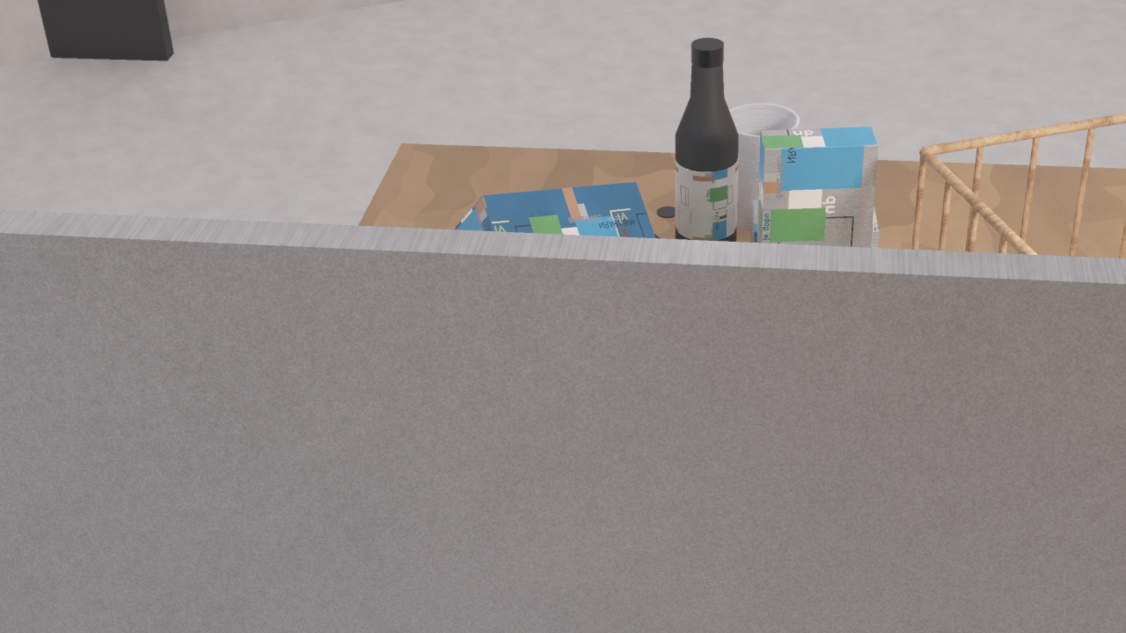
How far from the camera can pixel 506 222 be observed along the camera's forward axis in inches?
54.29

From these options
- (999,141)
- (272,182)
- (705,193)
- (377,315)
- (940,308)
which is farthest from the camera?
(272,182)

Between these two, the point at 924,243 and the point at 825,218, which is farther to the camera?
the point at 924,243

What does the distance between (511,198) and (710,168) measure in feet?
0.691

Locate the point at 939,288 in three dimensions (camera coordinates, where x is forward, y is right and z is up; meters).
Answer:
(0.648, 0.153, 0.011)

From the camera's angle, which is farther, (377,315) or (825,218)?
(825,218)

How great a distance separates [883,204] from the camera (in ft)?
5.446

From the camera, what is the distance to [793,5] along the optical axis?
447.3 cm

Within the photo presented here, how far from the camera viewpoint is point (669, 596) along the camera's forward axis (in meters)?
0.763

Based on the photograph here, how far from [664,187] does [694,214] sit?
195 mm

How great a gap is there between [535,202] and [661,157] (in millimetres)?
399

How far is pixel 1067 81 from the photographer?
3.988 m

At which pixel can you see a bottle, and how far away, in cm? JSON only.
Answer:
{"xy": [706, 153], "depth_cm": 148.1}

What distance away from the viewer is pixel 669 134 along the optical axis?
3.830m

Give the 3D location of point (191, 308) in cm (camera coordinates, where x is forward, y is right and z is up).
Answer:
(71.3, -16.7, 0.4)

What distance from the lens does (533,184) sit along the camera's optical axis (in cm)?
172.9

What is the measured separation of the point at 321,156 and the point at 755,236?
2.475 m

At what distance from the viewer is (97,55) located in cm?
435.0
